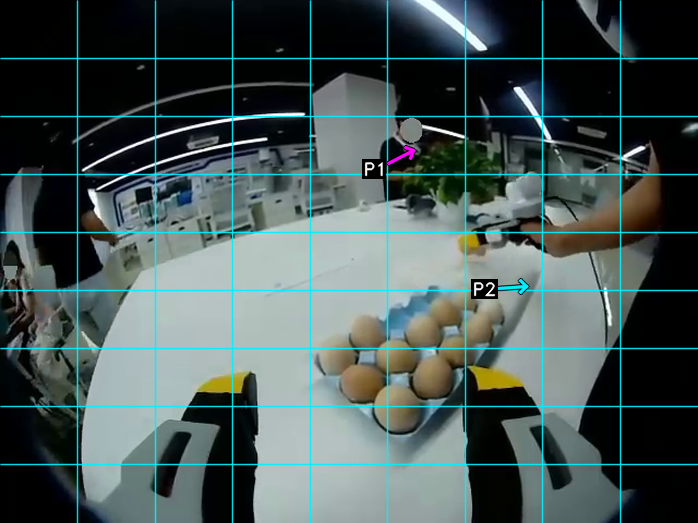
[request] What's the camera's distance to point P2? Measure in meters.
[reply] approximately 0.39 meters
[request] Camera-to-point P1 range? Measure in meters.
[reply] approximately 1.51 meters
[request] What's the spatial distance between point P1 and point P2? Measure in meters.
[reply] approximately 1.43 meters
